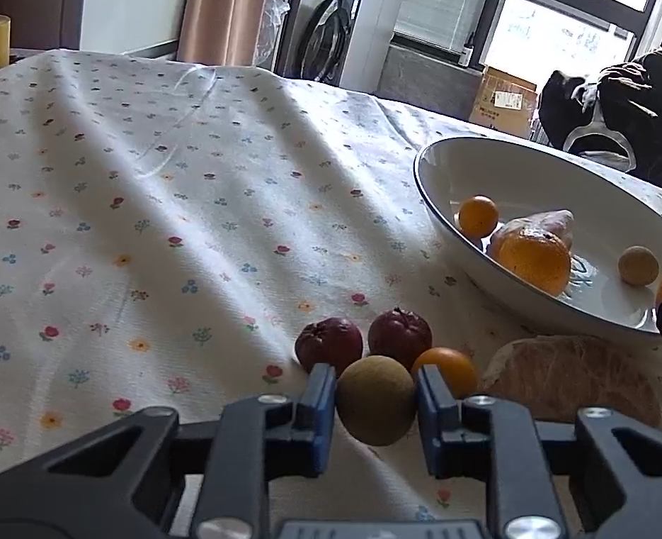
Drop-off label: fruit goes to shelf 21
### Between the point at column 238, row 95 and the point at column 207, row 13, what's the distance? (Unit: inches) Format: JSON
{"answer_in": 32.2}

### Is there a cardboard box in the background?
Yes, there is a cardboard box near the window.

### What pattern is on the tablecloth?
It has small, colourful flowers scattered over a white background.

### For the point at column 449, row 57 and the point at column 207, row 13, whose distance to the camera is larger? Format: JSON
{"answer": "point at column 449, row 57"}

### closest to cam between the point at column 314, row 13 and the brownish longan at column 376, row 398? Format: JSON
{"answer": "brownish longan at column 376, row 398"}

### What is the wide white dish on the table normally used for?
Holding or serving food

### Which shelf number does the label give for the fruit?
The label says the fruit goes to shelf 21.

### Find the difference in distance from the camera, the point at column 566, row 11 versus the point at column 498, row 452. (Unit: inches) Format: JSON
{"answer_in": 87.7}

